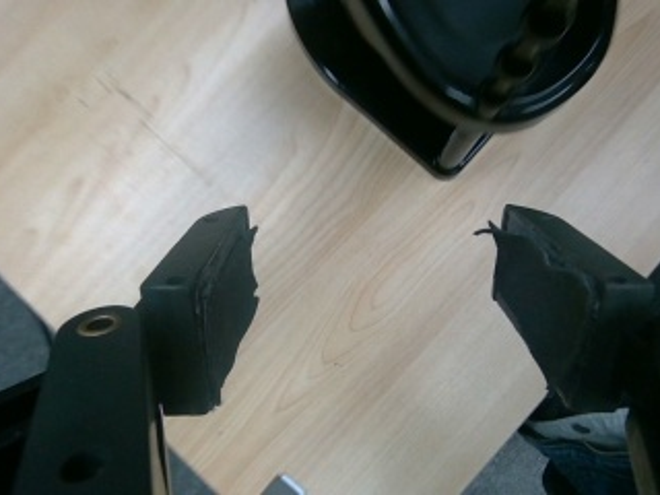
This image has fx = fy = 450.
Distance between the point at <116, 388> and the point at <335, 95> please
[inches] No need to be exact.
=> The distance is about 12 inches.
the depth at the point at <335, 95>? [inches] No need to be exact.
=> About 13 inches from the camera.
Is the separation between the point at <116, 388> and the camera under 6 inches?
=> yes
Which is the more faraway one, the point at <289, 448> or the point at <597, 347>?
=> The point at <289, 448> is the farther one.
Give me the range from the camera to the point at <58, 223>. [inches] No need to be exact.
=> Estimated at 13 inches.
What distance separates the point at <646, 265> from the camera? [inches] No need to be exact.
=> Estimated at 12 inches.
